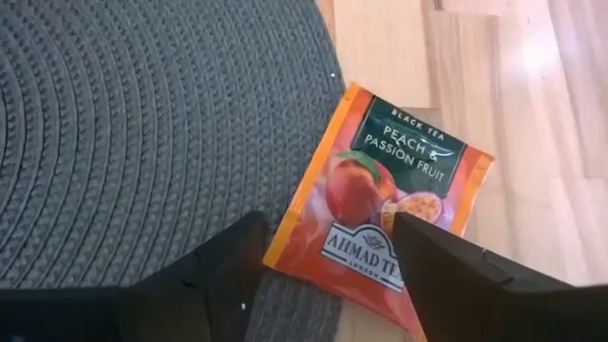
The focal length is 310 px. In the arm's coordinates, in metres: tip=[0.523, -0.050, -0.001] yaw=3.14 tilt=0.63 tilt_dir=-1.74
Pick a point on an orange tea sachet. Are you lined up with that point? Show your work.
Orange tea sachet: at (385, 209)
Going straight down, the gripper lands at: (330, 225)
Gap right in the image ≈ 0.020 m
Gap up in the image ≈ 0.006 m
Image right, in the arm's axes = (cos(yaw), sin(yaw)) = (cos(3.14), sin(3.14)) = (-1.000, 0.002)
Image up, in the arm's axes = (-sin(yaw), cos(yaw)) = (-0.002, -1.000)
Move = gap right × image right + gap up × image up = 0.020 × (-1.000, 0.002) + 0.006 × (-0.002, -1.000) = (-0.020, -0.006) m
Target = tip + move = (0.523, -0.050) + (-0.020, -0.006) = (0.503, -0.056) m
Distance to move = √((-0.020)² + (-0.006)²) = 0.021 m
Lined up (within 0.02 m)? 0.021 ≥ 0.02, so no
